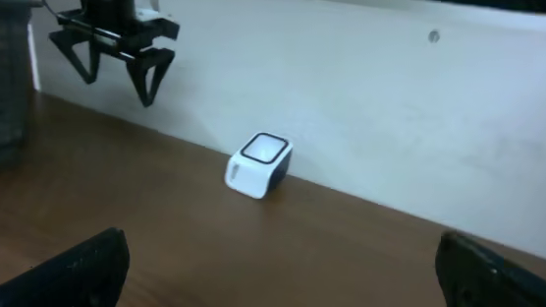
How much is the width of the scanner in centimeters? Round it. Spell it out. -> Eleven centimetres.
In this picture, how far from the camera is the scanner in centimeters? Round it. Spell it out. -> Fifty-eight centimetres.
